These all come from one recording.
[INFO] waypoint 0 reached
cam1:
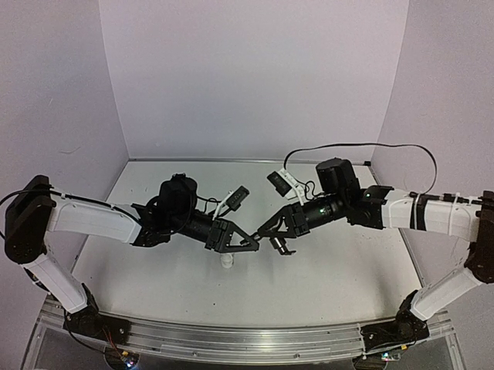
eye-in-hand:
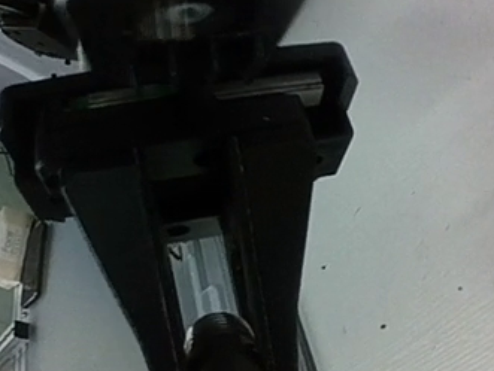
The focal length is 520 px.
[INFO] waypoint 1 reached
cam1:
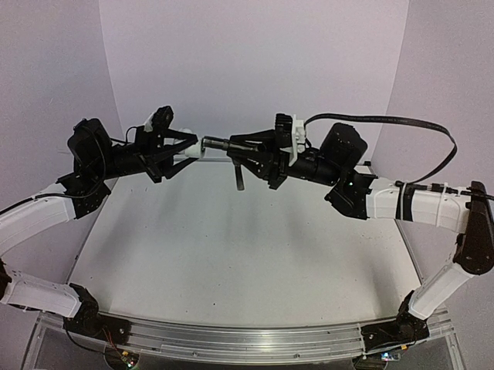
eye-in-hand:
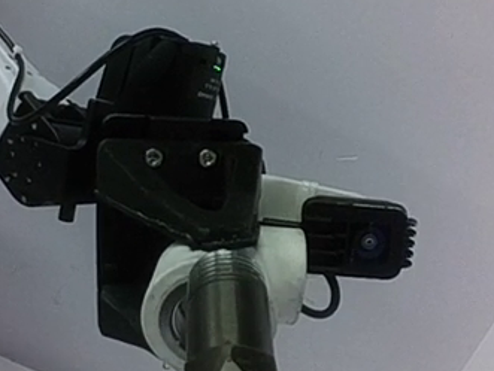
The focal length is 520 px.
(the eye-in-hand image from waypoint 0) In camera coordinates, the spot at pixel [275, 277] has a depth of 0.122 metres.
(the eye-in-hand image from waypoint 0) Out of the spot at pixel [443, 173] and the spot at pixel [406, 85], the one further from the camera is the spot at pixel [406, 85].
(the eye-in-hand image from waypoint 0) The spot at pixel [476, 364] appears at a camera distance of 0.274 metres.
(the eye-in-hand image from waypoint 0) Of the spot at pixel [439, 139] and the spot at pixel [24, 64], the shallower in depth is the spot at pixel [439, 139].
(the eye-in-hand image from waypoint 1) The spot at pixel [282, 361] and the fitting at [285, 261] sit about 0.620 metres from each other.
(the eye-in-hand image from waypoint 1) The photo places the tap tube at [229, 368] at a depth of 0.091 metres.
